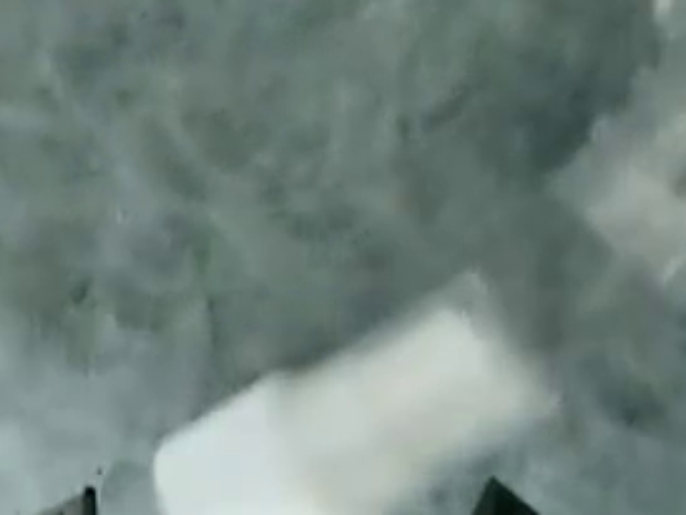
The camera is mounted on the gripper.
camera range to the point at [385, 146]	6 inches
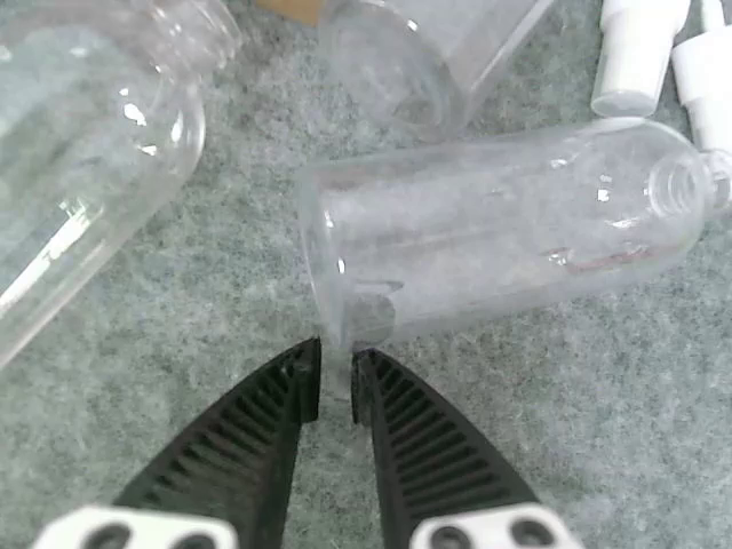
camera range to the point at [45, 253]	5 inches
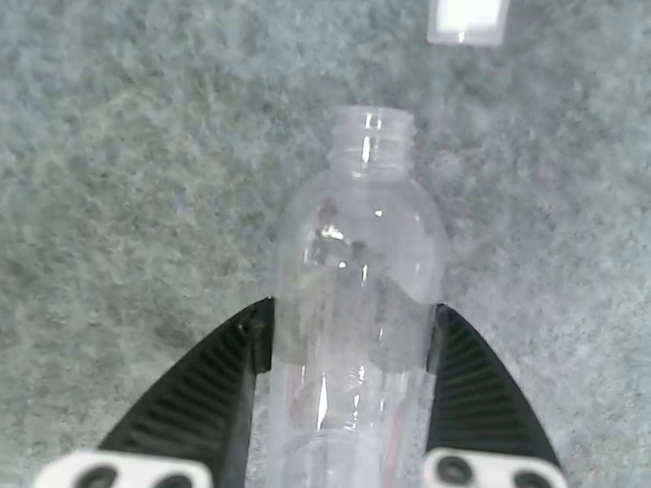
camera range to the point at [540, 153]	5 inches
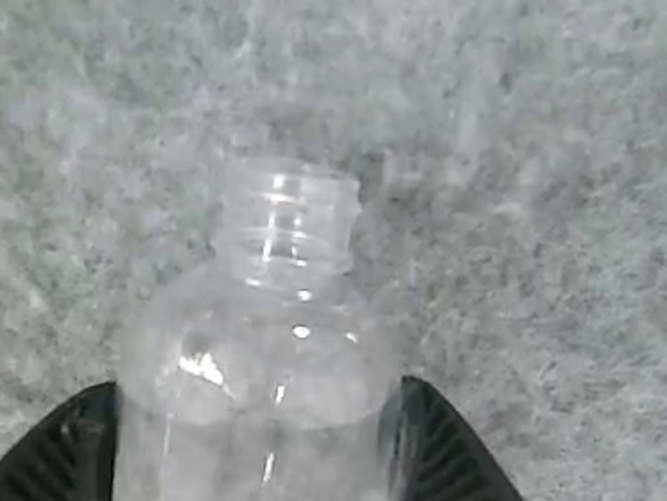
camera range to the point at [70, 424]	4 inches
